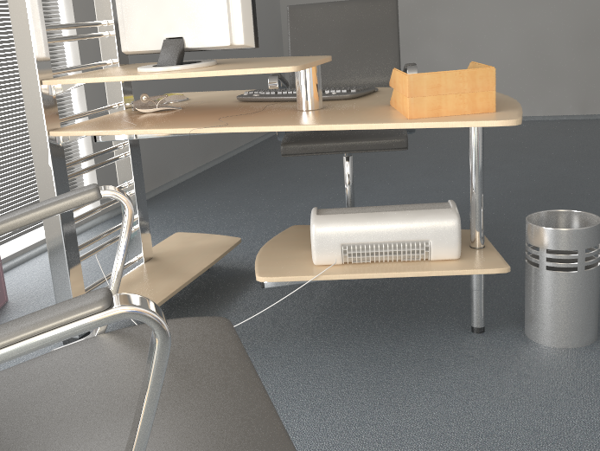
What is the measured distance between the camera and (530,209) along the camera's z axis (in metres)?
3.80

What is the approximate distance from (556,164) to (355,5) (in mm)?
1927

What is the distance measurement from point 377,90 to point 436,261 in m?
0.70

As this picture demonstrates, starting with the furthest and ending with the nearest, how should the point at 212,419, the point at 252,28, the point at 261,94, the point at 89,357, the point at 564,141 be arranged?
the point at 564,141, the point at 261,94, the point at 252,28, the point at 89,357, the point at 212,419

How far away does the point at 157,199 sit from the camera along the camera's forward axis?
4535 mm

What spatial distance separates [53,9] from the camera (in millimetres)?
3805

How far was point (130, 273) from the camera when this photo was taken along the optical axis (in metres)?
2.82

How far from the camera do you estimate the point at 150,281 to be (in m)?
2.71

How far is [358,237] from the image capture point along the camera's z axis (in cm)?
227

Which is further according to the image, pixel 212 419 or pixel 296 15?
pixel 296 15

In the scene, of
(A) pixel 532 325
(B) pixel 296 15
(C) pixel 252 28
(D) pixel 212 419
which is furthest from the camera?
(B) pixel 296 15

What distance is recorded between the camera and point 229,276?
313 cm

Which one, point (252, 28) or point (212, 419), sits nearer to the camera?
point (212, 419)

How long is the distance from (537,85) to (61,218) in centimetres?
473

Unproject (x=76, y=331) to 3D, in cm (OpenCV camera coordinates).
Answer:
(-21, 10, 72)

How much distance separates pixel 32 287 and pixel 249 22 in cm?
160

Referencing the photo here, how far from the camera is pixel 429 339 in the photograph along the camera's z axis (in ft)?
8.02

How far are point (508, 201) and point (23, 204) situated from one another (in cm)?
241

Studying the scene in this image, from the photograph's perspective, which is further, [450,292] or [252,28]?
[450,292]

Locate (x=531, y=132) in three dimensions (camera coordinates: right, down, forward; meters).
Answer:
(1.69, -0.68, 5.74)

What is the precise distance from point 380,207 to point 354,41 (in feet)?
4.14

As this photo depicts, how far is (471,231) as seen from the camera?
2.38 m

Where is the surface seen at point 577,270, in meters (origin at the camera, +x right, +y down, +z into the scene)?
(0.86, 0.14, 2.45)
